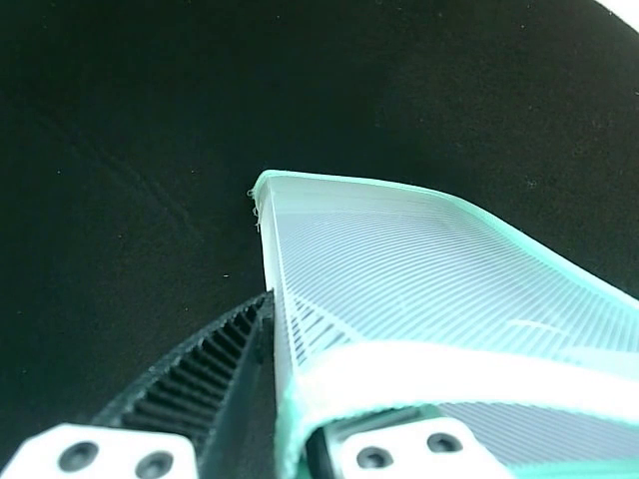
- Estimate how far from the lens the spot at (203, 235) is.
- approximately 24.2cm
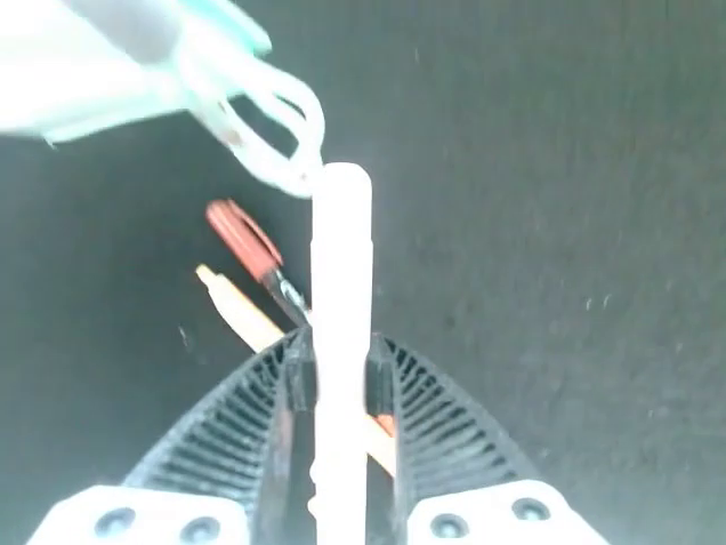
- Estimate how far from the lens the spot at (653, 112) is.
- approximately 24.8cm
